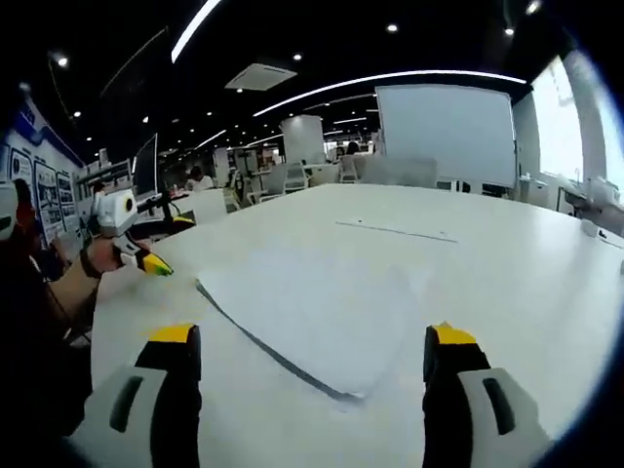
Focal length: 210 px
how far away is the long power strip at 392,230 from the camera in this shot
I'd say 42.0 cm.
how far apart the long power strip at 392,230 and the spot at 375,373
~33.4 cm
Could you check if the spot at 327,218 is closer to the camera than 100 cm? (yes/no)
yes
